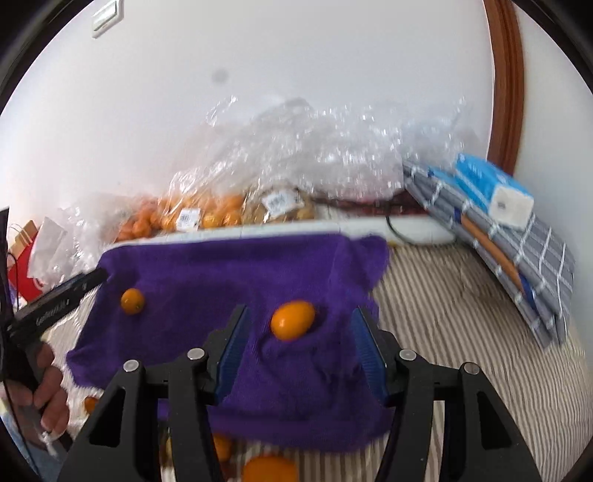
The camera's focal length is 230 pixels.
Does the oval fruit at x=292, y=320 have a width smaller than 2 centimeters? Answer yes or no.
no
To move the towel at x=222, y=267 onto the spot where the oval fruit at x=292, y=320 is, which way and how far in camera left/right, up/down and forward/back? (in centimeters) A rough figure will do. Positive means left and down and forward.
(-9, 4, -9)
